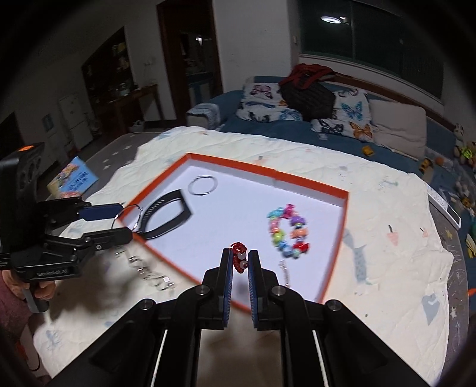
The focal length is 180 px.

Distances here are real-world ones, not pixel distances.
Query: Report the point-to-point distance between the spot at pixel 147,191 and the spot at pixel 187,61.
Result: ~122.3 inches
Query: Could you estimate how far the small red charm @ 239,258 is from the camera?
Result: ~4.9 inches
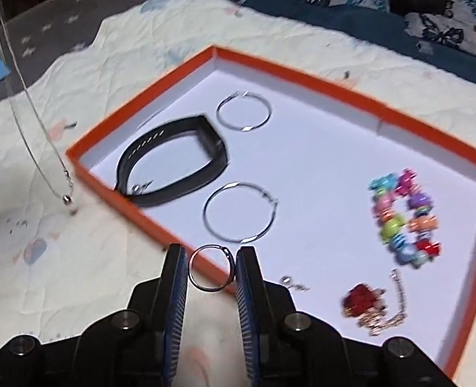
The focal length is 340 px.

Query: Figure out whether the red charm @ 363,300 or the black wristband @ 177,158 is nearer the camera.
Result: the red charm
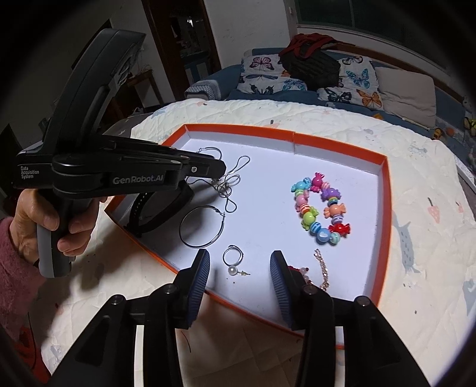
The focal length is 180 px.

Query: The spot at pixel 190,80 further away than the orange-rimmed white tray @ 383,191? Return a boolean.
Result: true
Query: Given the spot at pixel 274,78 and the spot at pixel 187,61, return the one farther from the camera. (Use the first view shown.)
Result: the spot at pixel 187,61
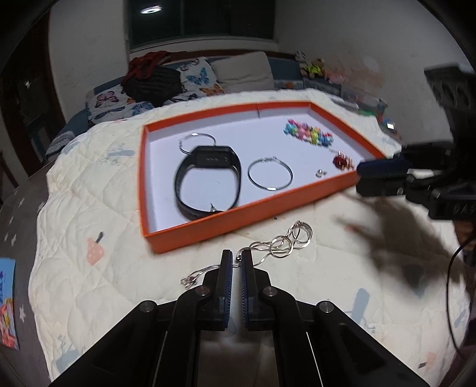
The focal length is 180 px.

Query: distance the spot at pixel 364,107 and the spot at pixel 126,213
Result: ~82.1 inches
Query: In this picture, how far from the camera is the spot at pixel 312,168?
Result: ~9.1 inches
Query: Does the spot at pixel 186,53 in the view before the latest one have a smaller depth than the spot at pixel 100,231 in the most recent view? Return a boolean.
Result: false
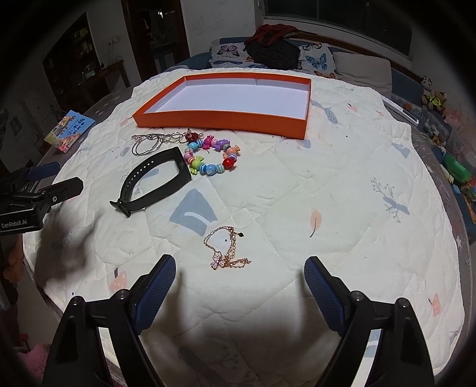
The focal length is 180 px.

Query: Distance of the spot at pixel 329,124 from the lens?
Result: ~8.3 inches
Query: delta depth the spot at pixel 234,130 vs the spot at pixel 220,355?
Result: ~4.8 inches
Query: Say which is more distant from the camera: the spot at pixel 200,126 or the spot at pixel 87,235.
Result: the spot at pixel 200,126
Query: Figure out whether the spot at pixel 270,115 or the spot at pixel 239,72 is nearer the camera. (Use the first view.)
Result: the spot at pixel 270,115
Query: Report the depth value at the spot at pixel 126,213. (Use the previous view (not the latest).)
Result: ~7.2 inches
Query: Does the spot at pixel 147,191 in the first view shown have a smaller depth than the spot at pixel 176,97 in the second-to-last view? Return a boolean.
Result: true
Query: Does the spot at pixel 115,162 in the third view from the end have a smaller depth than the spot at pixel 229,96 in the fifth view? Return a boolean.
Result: true
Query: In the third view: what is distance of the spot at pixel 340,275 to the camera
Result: ~4.2 inches
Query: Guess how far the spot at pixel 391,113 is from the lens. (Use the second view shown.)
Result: ~8.9 inches
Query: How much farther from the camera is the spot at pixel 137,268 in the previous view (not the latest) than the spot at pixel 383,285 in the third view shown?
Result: 2.7 inches
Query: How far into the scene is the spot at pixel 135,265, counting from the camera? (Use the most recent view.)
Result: ~4.8 inches
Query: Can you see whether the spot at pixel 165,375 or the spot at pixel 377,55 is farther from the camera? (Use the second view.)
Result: the spot at pixel 377,55
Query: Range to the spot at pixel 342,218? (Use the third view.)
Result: ~4.9 inches
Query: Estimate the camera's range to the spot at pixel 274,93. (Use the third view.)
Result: ~41.2 inches
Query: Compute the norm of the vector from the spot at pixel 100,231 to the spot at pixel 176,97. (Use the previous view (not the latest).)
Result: ~61.6 inches
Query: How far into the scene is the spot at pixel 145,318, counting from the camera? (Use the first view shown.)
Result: ~2.2 inches
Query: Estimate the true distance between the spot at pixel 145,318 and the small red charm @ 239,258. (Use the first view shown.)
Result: ~3.1 inches
